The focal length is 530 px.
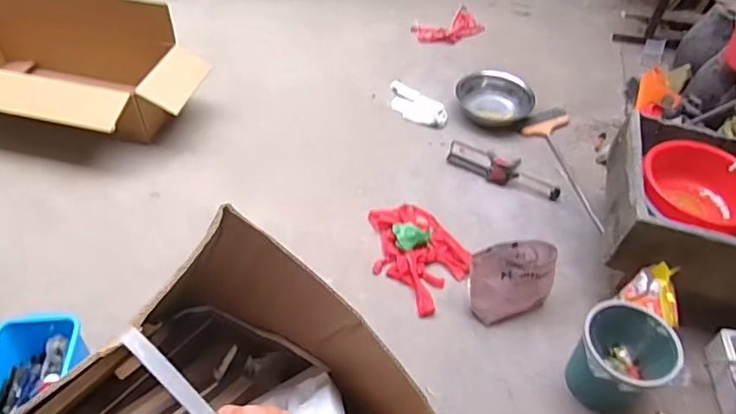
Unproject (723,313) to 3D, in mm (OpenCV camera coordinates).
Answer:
(1116, 335, 1650)

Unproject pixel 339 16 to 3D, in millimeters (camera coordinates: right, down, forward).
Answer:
(-152, -1014, 2807)

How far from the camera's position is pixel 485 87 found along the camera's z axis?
93.91 inches

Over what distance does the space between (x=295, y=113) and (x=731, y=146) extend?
166.0 cm

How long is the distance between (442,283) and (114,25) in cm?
169.0

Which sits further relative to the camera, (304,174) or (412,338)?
(304,174)

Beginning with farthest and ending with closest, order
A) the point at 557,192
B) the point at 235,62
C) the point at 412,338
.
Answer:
the point at 235,62, the point at 557,192, the point at 412,338

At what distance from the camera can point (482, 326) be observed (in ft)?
5.642

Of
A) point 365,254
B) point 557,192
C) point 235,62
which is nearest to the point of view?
point 365,254

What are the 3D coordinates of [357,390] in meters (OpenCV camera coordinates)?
(-0.015, 0.261, 0.749)

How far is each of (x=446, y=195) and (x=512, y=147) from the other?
445 mm

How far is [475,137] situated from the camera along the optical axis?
91.80 inches

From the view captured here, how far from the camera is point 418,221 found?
1971mm

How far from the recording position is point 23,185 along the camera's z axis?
1.849m

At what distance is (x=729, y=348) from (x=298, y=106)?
1796 mm

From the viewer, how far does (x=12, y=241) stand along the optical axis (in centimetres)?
176.1

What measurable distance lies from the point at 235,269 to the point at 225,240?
6.3 cm

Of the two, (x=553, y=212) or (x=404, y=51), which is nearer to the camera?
(x=553, y=212)

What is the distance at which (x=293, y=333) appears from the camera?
77.4 cm

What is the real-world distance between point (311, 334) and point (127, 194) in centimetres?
153.8

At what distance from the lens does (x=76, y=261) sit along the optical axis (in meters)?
1.812

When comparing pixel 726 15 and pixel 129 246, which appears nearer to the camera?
pixel 129 246

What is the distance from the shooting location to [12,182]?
6.026 ft
